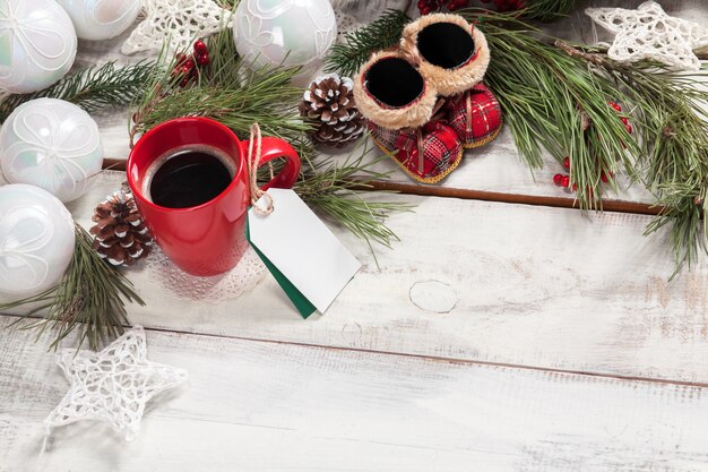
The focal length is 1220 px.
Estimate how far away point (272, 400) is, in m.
0.870
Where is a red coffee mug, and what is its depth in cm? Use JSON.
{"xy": [213, 217], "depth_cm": 82.5}
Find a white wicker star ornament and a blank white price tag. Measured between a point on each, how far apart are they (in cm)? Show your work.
White wicker star ornament: pixel (112, 384), depth ≈ 85.8 cm
Blank white price tag: pixel (301, 251), depth ≈ 86.9 cm
Difference across the image ≈ 16.1 cm
Depth difference = 86.9 − 85.8 = 1.1 cm
Total distance = √(difference across the image² + depth difference²) = √(16.1² + 1.1²) = 16.1 cm
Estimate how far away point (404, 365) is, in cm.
87.9
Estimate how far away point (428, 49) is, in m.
0.905
